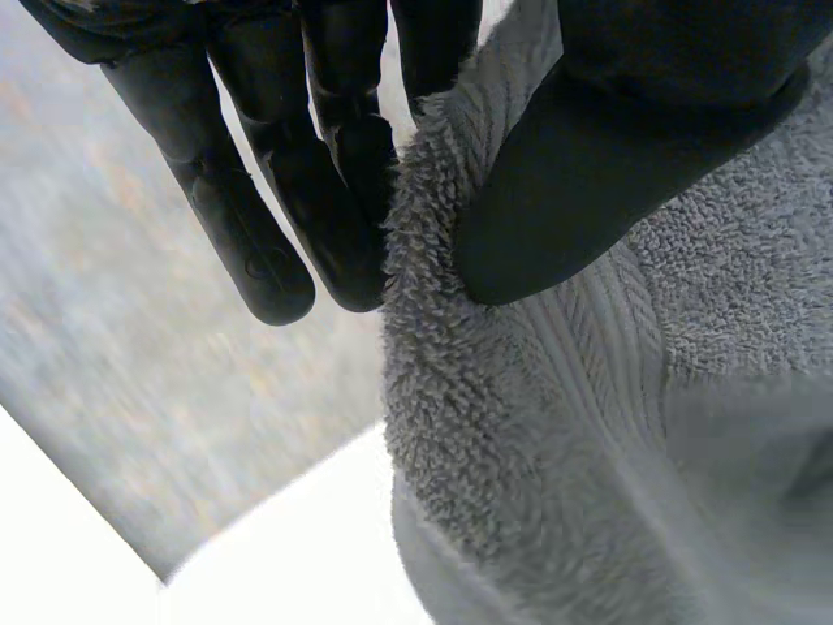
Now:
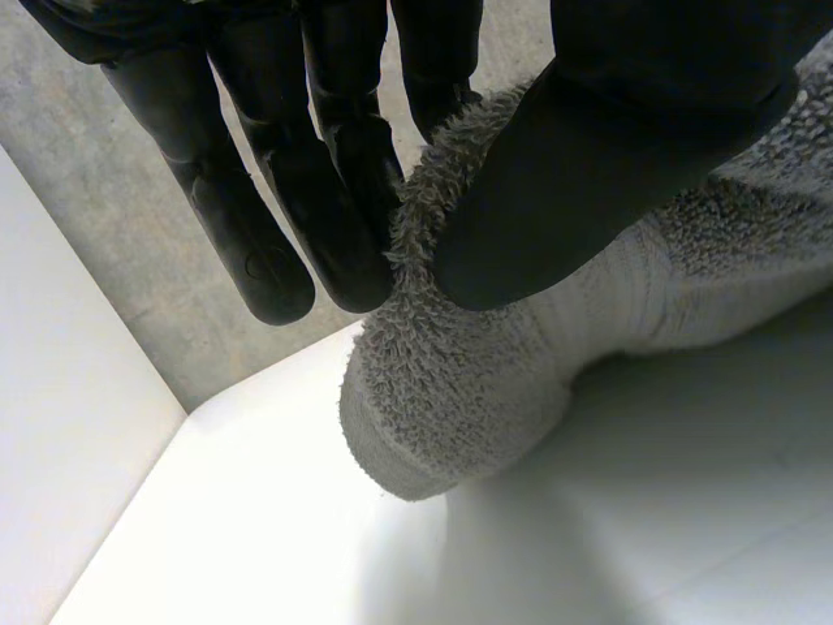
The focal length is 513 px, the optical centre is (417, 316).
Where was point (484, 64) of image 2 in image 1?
hidden
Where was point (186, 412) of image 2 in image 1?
[160, 577]
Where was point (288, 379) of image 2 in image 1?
[264, 542]
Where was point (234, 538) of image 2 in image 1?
out of view
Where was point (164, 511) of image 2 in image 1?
out of view
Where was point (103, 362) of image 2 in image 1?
[78, 559]
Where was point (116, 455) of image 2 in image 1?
out of view
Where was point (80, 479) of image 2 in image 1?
out of view
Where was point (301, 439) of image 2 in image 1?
out of view
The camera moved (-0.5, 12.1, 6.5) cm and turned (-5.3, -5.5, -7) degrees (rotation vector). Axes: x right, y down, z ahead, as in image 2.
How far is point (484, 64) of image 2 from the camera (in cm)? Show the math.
Match in image 1: hidden, so can't triangulate
Depth by eye ≈ 63.2 cm
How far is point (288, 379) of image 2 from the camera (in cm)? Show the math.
Match in image 1: (264, 542)
Lens distortion: small
With the camera's turn undone = (264, 542) rotated by (5.3, 5.5, 7) degrees = (298, 467)
Shift in y = 467 - 379 = 88 px
Pixels from centre = 467 - 316 = 151 px
Depth = (focal length × move down - pixels from centre × move ahead) / shift = (513 × 12.1 - 151 × 6.5) / 88 = (6207.3 - 981.5) / 88 = 5225.8 / 88 = 59.4 cm
